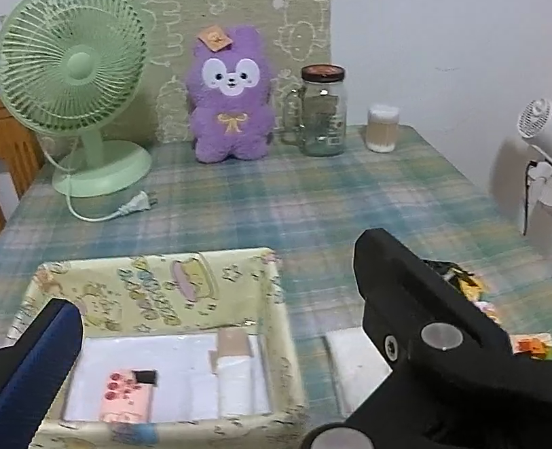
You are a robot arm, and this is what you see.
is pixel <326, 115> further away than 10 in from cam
Yep

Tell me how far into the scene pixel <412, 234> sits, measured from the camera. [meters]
It's about 0.505 m away.

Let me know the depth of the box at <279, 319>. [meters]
0.272 m.

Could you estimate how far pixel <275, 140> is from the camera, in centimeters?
Around 74.2 cm.

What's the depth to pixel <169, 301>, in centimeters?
Roughly 33.9 cm.

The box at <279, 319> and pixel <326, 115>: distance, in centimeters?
45.6 cm or so.

